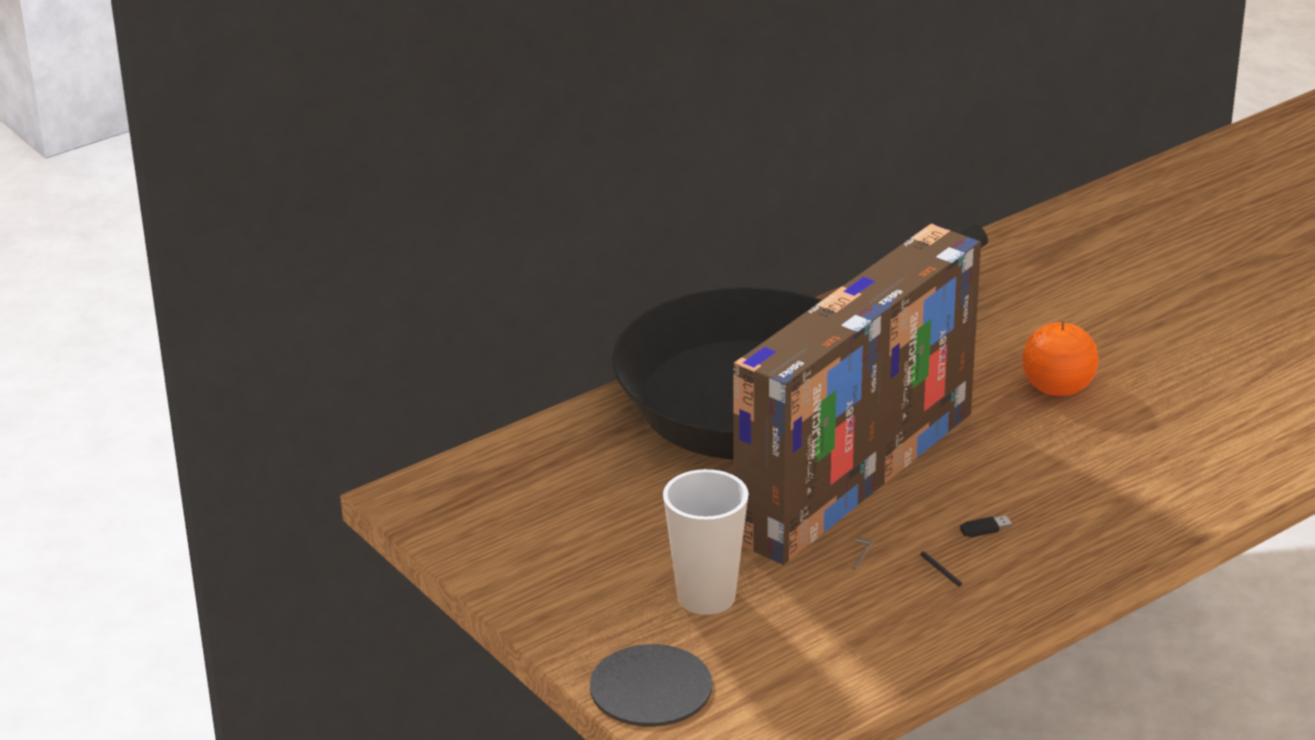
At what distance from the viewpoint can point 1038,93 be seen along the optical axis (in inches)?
118.91

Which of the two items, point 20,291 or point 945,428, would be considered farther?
point 20,291

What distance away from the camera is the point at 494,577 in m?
2.130

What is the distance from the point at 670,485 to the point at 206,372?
0.599 metres

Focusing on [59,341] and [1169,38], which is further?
[59,341]

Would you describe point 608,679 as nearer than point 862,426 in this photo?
Yes

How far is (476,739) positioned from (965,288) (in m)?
0.961

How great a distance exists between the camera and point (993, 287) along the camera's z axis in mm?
2499

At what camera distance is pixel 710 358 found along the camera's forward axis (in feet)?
7.858

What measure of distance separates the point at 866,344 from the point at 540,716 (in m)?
0.988

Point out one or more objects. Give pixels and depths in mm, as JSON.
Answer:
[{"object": "plug", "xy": [984, 526], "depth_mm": 2165}, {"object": "cup", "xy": [705, 537], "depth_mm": 2033}]

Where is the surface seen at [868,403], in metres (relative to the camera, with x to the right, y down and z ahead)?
(0.174, 0.028, 2.158)

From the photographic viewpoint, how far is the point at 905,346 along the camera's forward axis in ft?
7.143

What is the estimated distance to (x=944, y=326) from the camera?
2.220 meters

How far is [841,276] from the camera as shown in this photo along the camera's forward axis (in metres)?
2.950

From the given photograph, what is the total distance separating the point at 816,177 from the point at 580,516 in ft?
2.540

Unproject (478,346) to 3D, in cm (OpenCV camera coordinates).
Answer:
(-18.2, -2.3, 265.8)

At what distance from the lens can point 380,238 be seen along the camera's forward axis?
2518mm
